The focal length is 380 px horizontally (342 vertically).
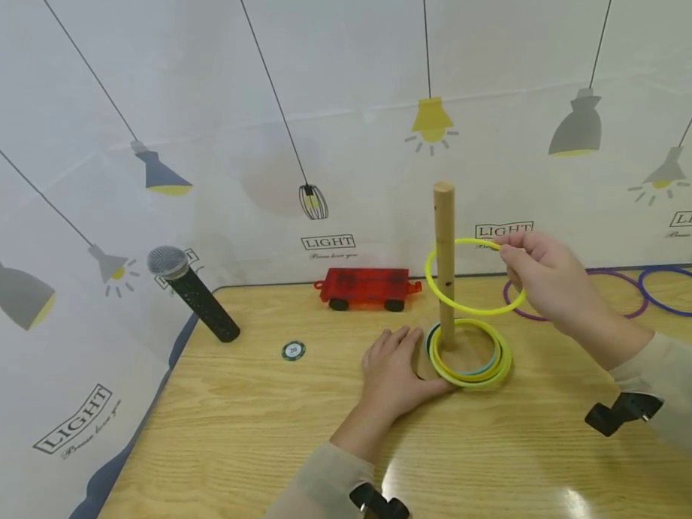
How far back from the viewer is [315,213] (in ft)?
2.020

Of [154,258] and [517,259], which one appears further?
[154,258]

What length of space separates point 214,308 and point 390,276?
0.300 meters

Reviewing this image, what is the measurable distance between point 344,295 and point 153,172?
0.362m

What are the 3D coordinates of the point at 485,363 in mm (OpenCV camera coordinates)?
(205, 170, 534)

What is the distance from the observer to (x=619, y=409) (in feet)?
1.072

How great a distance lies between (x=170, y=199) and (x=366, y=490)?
1.737 ft

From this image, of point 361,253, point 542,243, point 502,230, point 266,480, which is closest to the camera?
point 542,243

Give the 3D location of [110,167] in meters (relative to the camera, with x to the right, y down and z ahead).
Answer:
(-0.338, -0.147, 0.580)

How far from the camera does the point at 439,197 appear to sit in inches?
13.32

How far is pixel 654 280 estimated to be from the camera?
57.7 cm

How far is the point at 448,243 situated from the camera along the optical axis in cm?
38.2

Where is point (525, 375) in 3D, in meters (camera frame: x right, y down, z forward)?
(0.258, 0.185, 0.518)

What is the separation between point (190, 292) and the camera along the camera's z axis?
0.582 meters

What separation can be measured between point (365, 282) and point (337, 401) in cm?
23.1

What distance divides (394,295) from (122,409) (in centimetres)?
43.6

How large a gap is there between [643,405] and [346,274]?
477 millimetres

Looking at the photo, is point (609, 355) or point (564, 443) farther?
point (564, 443)

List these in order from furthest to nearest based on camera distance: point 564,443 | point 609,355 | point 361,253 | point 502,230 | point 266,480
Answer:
point 361,253, point 502,230, point 266,480, point 564,443, point 609,355

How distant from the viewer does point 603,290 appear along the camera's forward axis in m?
0.580

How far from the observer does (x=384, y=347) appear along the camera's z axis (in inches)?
22.11

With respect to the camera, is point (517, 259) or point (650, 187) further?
point (650, 187)

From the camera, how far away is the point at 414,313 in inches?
25.00
